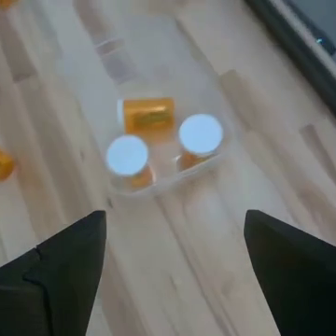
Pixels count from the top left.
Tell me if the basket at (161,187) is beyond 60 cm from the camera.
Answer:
no
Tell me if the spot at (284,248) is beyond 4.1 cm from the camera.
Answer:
yes
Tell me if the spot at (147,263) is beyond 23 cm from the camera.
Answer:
yes
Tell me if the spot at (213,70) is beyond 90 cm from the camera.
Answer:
no
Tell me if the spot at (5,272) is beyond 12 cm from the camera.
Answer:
no
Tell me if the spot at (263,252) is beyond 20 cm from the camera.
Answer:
no
